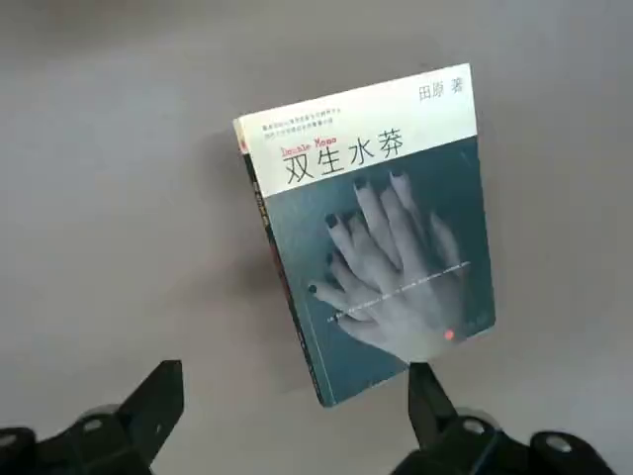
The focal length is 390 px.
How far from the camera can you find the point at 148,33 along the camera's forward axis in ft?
0.772

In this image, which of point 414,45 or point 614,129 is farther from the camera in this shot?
point 614,129

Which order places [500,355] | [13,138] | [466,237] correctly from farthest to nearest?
[500,355], [466,237], [13,138]

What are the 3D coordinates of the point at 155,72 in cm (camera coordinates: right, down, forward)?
(-10.3, -10.8, 24.2)

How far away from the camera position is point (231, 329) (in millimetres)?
295

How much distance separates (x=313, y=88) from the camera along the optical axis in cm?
26.2

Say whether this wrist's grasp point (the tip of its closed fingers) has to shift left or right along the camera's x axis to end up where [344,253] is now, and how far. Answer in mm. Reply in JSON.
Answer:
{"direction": "right", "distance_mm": 26}

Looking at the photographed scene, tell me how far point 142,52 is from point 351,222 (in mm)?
171

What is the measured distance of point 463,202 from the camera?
287 millimetres

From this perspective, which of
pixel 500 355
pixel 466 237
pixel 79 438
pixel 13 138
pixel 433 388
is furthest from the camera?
pixel 500 355

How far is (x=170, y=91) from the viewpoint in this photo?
0.807ft

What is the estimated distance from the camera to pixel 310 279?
260mm

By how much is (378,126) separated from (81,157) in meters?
0.195

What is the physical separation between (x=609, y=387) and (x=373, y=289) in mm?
293

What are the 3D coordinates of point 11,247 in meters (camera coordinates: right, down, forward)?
(-0.205, 0.003, 0.253)

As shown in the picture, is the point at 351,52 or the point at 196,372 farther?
the point at 196,372

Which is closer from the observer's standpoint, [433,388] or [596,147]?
[433,388]

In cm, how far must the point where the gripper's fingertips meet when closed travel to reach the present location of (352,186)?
13.9

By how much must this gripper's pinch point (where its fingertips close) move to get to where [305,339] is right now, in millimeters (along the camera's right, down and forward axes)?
(-1, 16, 109)

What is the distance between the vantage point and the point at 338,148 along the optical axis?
9.83 inches

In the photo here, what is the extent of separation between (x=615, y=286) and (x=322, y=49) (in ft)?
1.090

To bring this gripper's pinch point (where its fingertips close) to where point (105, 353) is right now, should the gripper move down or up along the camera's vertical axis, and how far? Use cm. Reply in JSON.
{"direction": "down", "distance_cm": 3.2}

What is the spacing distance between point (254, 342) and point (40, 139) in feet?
0.660

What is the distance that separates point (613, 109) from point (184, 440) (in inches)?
17.25

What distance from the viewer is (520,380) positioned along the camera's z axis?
14.12 inches

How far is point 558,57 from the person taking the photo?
285 millimetres

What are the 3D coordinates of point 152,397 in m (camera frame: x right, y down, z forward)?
(-0.050, 0.047, 0.116)
